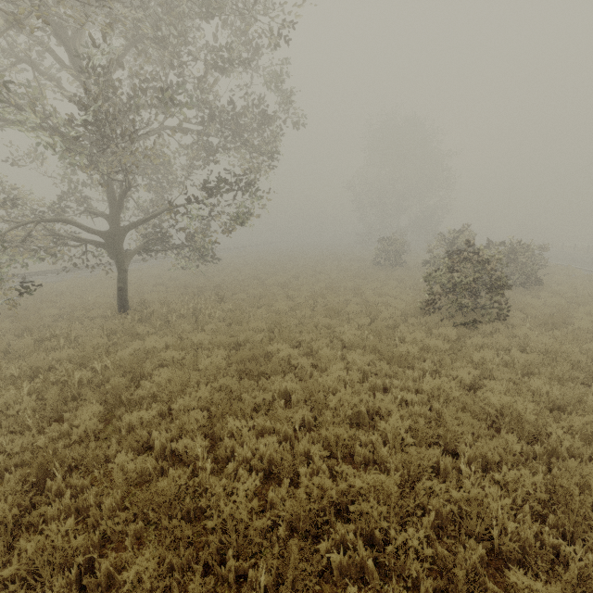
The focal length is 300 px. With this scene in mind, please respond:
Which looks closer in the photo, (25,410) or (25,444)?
(25,444)

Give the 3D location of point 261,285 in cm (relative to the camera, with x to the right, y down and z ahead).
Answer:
(-211, -65, 1798)

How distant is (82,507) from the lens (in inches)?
160

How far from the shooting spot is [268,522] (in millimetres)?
3617

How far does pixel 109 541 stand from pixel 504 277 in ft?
38.6

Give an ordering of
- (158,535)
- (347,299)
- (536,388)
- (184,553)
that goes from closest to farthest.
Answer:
(184,553) → (158,535) → (536,388) → (347,299)

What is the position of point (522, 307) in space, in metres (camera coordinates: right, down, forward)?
(9.48, 0.45, 12.46)

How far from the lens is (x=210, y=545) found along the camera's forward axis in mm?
3377

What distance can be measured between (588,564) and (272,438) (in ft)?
13.5

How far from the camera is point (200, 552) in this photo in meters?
3.45

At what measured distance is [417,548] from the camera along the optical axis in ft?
10.6

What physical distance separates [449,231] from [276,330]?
14.3 metres

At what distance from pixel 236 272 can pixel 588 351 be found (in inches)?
753

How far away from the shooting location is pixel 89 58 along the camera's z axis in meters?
6.58

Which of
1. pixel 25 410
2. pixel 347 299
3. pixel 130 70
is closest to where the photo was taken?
pixel 25 410

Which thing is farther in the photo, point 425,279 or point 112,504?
point 425,279

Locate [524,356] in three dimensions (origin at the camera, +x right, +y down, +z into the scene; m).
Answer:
(5.71, 1.49, 7.41)

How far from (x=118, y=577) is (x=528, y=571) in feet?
15.0

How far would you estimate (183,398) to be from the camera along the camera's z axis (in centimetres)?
660

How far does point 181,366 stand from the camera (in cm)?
781

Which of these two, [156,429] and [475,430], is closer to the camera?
[475,430]

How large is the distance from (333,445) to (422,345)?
5.07 m
